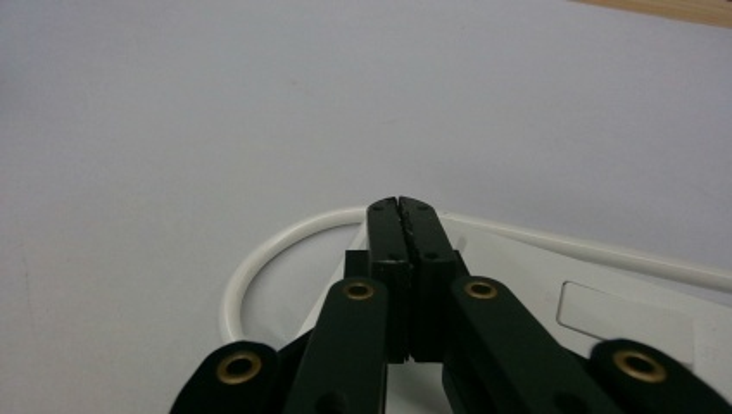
Roughly how far is the point at (668, 194) from the strip @ (622, 318) in the actual scene?
9 cm
Work out which of the point at (429, 135) and the strip @ (622, 318) is closer to the camera.
the strip @ (622, 318)
How far away from the viewer does the point at (620, 242) sit?
14 cm
Can you see whether the point at (26, 237) or the point at (681, 245) is farther from the camera?
the point at (26, 237)
